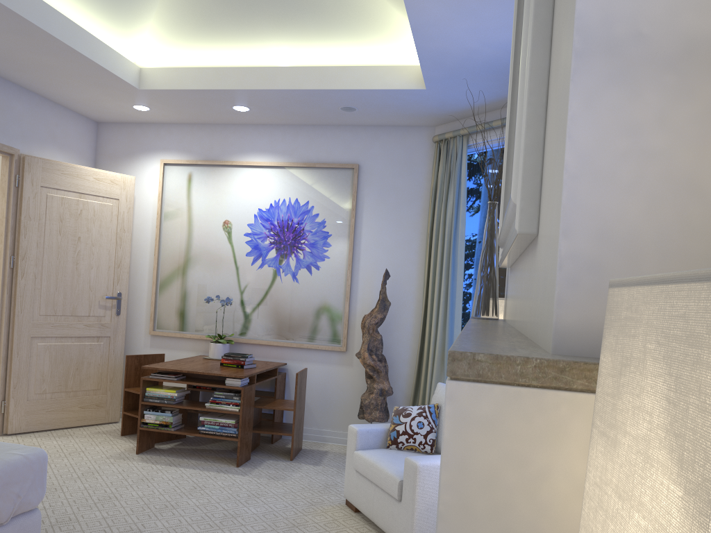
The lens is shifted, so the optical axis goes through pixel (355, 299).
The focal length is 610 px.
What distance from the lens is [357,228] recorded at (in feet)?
15.7

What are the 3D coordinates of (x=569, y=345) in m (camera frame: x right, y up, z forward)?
(0.22, -0.05, 0.62)

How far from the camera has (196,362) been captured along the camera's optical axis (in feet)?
14.9

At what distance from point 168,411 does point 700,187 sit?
13.1 ft

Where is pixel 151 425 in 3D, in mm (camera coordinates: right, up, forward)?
(-1375, -848, 4150)

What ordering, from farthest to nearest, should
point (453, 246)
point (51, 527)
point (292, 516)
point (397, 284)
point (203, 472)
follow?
point (397, 284) > point (453, 246) > point (203, 472) > point (292, 516) > point (51, 527)

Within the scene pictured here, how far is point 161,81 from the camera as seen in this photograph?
4228 millimetres

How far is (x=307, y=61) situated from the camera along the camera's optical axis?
414cm

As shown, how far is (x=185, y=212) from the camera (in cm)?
508

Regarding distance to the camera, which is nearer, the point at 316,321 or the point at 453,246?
the point at 453,246

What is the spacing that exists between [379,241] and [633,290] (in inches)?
173

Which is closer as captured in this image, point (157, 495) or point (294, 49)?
point (157, 495)

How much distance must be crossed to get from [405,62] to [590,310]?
12.3 feet

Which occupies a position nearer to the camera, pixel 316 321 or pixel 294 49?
pixel 294 49

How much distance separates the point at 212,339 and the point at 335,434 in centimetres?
126

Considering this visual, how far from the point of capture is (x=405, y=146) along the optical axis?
186 inches

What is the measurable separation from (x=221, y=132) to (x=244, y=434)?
2.48 m

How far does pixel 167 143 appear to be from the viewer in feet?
16.8

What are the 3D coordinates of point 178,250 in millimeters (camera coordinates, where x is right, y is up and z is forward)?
(-1468, 403, 5089)

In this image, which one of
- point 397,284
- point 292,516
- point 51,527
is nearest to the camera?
point 51,527

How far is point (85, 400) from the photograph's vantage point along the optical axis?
4812 millimetres

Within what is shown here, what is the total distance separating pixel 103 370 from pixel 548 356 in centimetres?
488

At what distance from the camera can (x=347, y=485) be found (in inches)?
134
